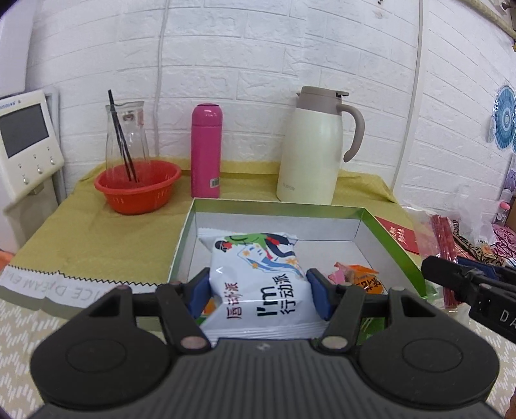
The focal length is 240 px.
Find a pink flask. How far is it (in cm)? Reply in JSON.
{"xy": [206, 151], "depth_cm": 46.2}
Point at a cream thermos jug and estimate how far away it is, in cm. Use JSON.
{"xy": [313, 151], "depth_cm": 46.8}
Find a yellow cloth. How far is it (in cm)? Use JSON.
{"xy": [97, 232], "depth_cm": 34.5}
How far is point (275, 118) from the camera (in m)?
0.537
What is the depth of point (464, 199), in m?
0.718
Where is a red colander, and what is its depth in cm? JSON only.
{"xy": [139, 191], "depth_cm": 37.0}
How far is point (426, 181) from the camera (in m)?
0.693
